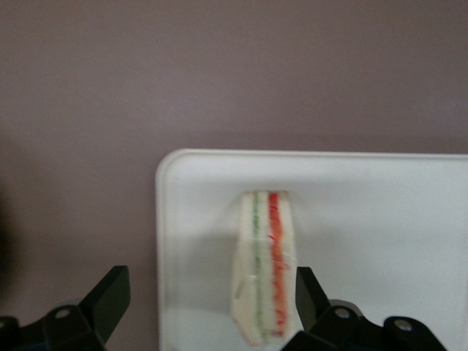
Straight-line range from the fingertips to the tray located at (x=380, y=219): 9.4 inches.
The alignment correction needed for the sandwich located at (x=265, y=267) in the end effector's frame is 1.5 inches right and 1.5 inches down.
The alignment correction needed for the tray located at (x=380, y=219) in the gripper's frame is 7.0 inches right and 0.8 inches down.
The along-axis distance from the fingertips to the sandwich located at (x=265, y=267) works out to 3.2 inches.
